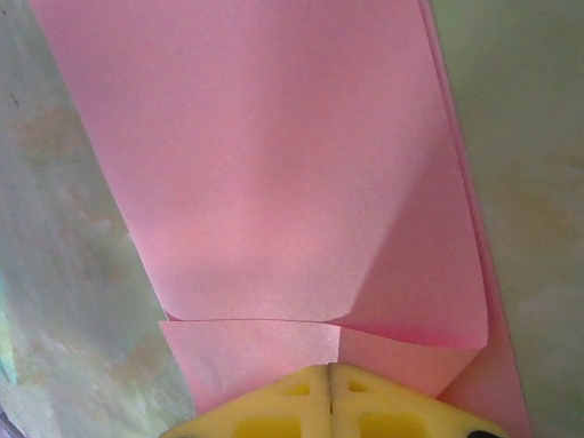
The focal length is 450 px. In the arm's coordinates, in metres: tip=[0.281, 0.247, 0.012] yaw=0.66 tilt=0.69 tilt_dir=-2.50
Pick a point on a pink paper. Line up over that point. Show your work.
Pink paper: at (258, 90)
Spot straight below the gripper: (337, 379)
Error right in the picture: about -0.015 m
Error up in the picture: about 0.059 m
Picture right, in the arm's axes = (cos(yaw), sin(yaw)) = (cos(0.66), sin(0.66)) = (0.790, 0.613)
Picture up, in the arm's axes = (-sin(yaw), cos(yaw)) = (-0.613, 0.790)
Move = error right * picture right + error up * picture up = -0.015 * (0.790, 0.613) + 0.059 * (-0.613, 0.790) = (-0.048, 0.037) m
Goal = tip + move = (0.281, 0.247) + (-0.048, 0.037) = (0.233, 0.284) m
Distance to move = sqrt((-0.048)^2 + 0.037^2) = 0.061 m
Lined up already (within 0.02 m)? 0.061 >= 0.02, so no
